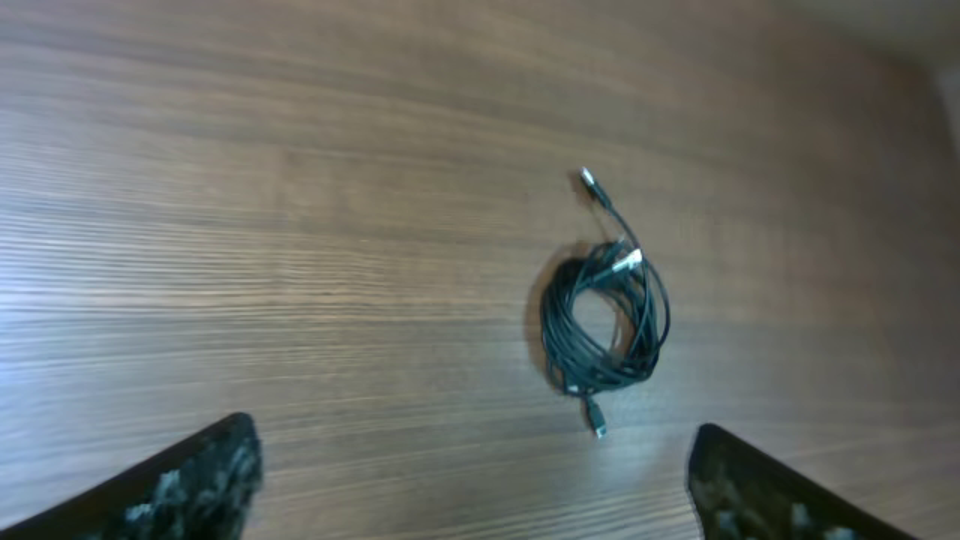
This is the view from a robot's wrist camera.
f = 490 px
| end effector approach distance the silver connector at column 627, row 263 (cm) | 26.0 |
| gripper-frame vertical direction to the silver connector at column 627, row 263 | down |
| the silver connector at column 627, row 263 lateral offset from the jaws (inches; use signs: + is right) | 4.3 |
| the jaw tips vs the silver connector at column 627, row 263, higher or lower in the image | lower |
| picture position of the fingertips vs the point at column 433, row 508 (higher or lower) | higher |
